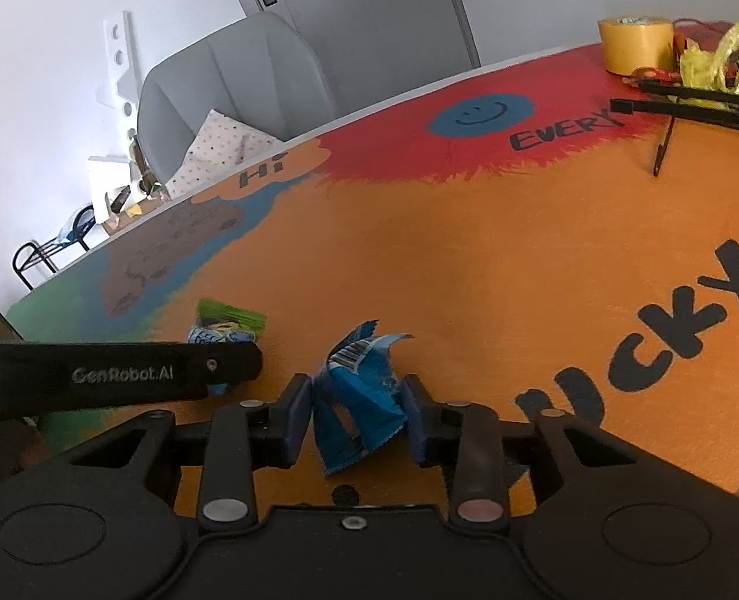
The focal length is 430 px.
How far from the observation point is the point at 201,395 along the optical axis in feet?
0.471

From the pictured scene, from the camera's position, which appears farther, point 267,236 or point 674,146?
point 267,236

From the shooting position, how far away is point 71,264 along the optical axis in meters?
0.467

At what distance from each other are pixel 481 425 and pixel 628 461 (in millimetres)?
33

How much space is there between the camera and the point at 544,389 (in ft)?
0.508

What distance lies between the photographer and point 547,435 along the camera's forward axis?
0.263 ft

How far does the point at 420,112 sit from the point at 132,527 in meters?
0.413

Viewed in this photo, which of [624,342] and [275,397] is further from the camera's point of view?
[275,397]

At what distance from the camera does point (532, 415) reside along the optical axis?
0.149m

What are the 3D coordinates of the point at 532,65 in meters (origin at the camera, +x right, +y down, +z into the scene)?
(0.182, -0.255, 0.404)

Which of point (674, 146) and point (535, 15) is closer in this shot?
point (674, 146)

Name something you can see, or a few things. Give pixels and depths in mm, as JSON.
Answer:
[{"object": "blue packet", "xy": [359, 398], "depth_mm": 127}, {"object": "green-topped packet", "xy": [224, 325], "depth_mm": 218}]

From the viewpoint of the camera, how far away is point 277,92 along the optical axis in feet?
3.001

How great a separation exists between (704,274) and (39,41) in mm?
2253

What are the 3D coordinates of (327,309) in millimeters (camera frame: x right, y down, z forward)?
(-22, 5, 232)

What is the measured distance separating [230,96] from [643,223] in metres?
0.987

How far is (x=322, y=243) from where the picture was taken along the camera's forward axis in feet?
0.919

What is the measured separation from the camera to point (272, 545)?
0.168 feet
